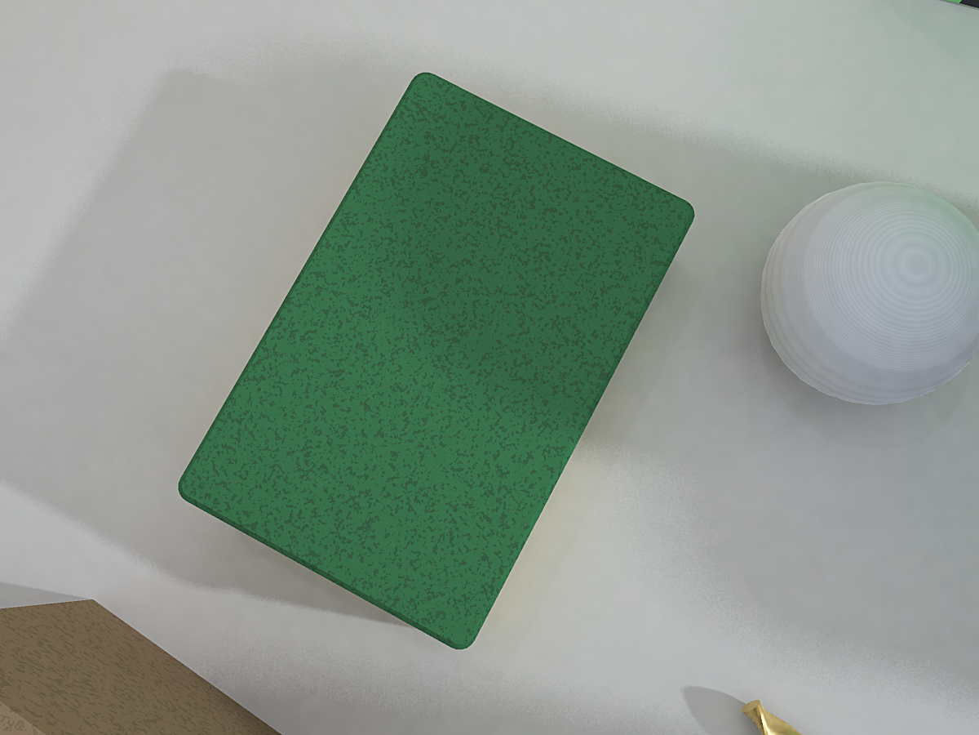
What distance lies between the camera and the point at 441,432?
19.5 cm

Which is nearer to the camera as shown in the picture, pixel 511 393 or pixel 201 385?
pixel 511 393

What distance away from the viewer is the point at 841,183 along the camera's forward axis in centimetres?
23.5

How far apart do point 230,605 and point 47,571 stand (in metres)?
0.038

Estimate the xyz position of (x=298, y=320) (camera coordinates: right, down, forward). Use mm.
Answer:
(-35, -9, 199)

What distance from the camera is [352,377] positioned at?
197 mm

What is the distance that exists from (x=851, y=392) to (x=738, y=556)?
0.043 metres

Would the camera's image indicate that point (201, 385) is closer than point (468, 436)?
No

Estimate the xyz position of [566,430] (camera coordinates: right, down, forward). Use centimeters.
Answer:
(1.4, 1.1, 19.5)

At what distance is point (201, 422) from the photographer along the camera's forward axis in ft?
0.741

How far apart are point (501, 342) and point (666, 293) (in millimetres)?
50

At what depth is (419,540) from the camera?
0.192 metres

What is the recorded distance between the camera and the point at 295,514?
19.3 cm

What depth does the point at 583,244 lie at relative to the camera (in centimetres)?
20.1

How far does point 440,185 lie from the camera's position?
0.667 ft

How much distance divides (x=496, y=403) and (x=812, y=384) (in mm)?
62
